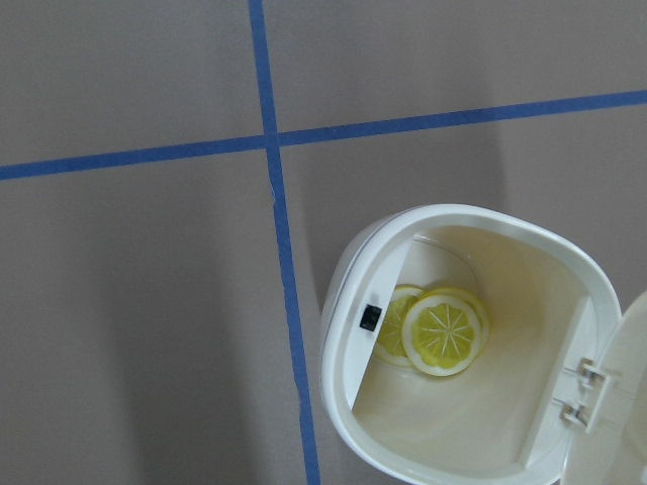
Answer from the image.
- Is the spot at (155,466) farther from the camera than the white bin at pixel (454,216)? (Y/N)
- Y
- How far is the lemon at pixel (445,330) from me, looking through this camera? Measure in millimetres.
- Roughly 335 millimetres.
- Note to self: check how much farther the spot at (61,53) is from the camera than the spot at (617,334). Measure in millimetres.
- That's about 117 millimetres.
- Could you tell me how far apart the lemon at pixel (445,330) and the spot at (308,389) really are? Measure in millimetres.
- They're about 110 millimetres apart.
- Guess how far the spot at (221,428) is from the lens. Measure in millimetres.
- Roughly 348 millimetres from the viewpoint.
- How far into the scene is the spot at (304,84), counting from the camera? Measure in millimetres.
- Estimated at 341 millimetres.
